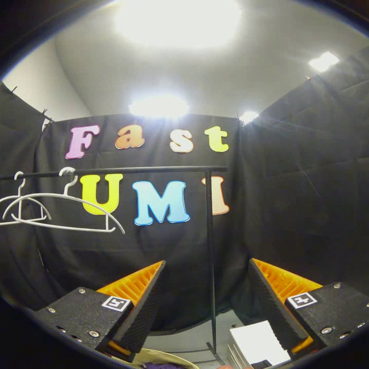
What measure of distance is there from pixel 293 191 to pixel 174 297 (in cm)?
103.3

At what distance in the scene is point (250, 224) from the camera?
1.02 m

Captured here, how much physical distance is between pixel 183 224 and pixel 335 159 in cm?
90.9

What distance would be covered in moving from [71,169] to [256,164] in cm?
106.6

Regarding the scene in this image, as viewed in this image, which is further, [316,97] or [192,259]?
[192,259]

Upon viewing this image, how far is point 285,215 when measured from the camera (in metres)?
0.73

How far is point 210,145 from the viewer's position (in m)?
1.24

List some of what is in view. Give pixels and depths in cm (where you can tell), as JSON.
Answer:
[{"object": "grey floor", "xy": [190, 341]}, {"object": "white box", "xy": [255, 343]}, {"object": "rail", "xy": [111, 170], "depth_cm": 40.4}]

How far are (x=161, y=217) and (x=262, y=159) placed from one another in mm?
775

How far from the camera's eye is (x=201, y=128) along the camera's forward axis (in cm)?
128.6

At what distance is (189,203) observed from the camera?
104.0cm

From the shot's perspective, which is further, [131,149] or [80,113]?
[80,113]

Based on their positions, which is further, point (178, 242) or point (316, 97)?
point (178, 242)

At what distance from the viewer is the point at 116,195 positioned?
977 mm

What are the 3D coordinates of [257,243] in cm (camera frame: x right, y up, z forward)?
(46.2, -44.1, 92.9)

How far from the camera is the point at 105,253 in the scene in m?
0.83

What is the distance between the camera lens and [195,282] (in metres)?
0.91

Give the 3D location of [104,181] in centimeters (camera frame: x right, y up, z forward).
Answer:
(-53.1, 2.7, 100.2)
